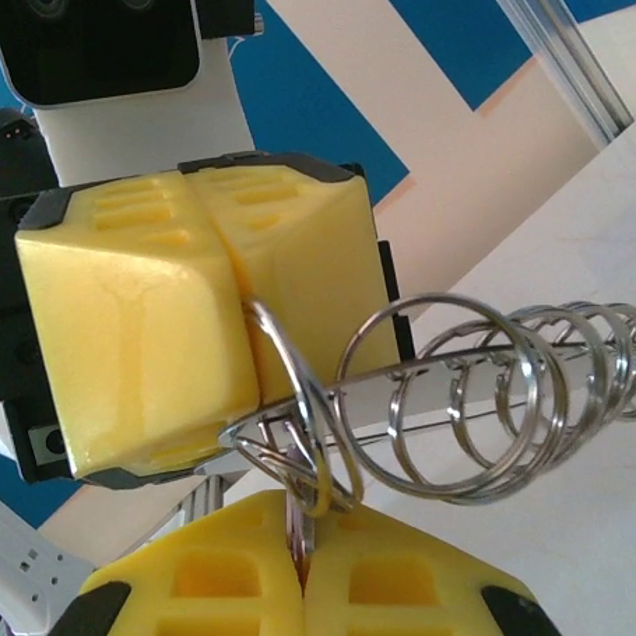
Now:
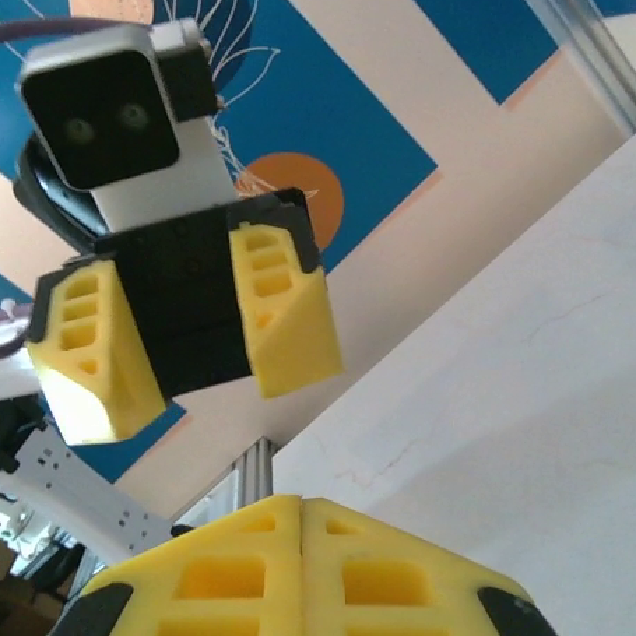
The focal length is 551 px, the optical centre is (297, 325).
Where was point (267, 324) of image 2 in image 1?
moved
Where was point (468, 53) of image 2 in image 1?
[441, 55]
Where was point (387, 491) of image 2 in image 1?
hidden
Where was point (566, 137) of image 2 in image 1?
[541, 148]
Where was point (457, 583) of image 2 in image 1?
on the gripper
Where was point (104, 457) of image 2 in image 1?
[29, 496]
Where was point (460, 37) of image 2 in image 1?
[433, 38]
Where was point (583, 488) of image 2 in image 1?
[600, 498]
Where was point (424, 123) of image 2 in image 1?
[395, 126]
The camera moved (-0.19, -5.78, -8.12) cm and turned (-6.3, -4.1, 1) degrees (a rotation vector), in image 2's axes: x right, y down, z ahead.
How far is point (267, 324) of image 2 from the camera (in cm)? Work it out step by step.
In image 1: it moved, so can't triangulate
Depth ~ 14.4 cm
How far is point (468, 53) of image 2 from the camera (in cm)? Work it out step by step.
In image 1: (441, 55)
Lens distortion: small
Corrected for the turn = (441, 55) rotated by (6.3, 4.1, -1) degrees = (489, -35)
Disparity in y = -35 - 53 = -88 px
Pixels from centre = -35 - 325 = -360 px
Depth = (focal length * move down - pixels from centre * move ahead) / disparity = (551 * (-5.78) - (-360) * (-8.12)) / (-88) = (-3184.78 - 2923.2) / (-88) = -6107.98 / (-88) = 69.4 cm
